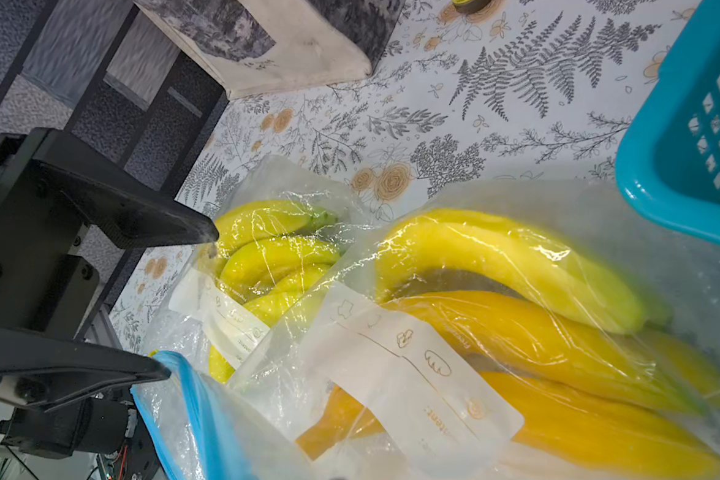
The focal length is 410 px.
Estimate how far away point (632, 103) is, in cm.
29.4
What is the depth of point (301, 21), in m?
0.483
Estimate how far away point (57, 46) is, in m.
0.642
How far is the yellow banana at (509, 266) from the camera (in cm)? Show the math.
True span ≈ 14.2 cm
Endpoints: (378, 249), (628, 283)
Span in pixels = √((628 − 378)² + (283 − 249)²) = 252 px
Depth = focal length × true span ÷ span in pixels = 410 × 14.2 ÷ 252 = 23.1 cm
